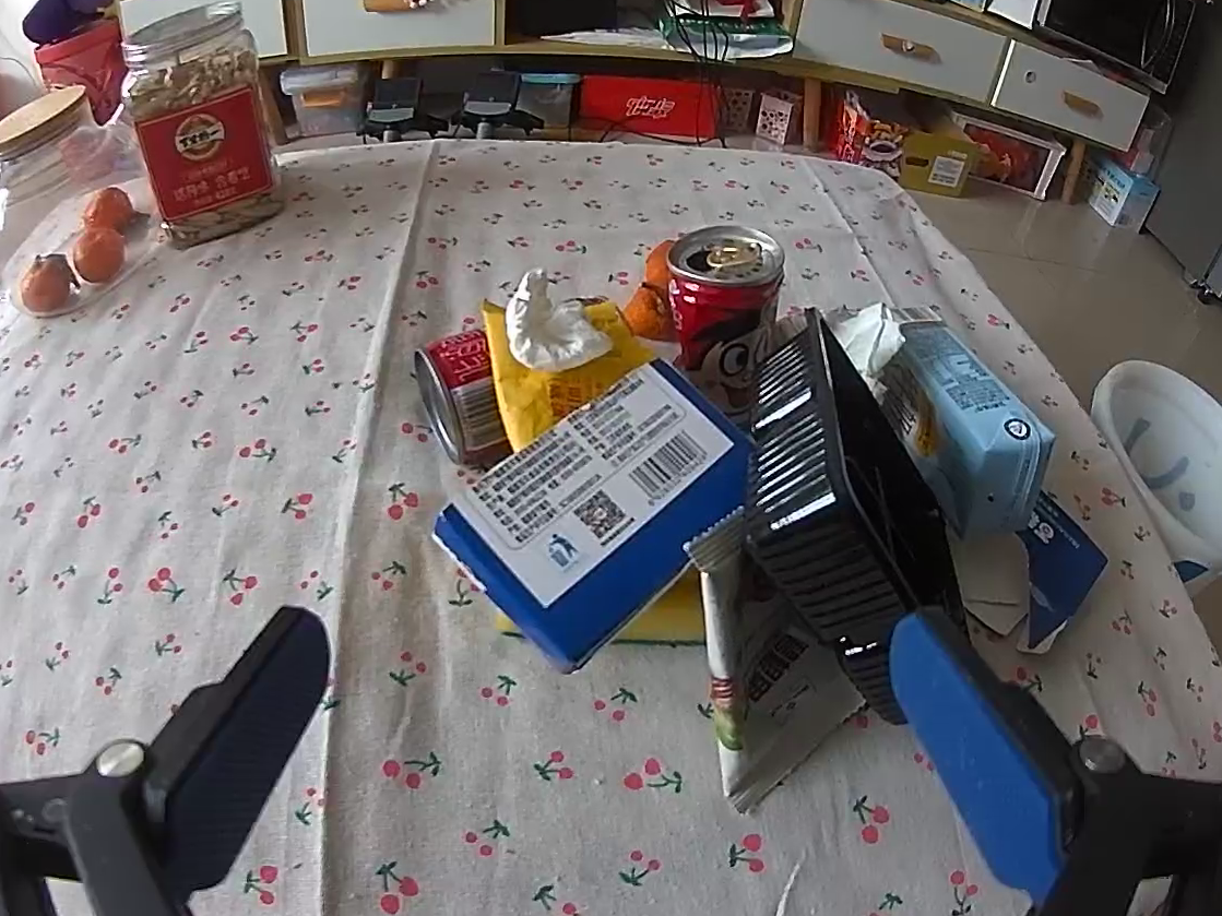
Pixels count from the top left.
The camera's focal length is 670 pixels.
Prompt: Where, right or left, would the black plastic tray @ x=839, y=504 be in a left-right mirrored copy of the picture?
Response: left

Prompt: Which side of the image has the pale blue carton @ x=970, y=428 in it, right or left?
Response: right

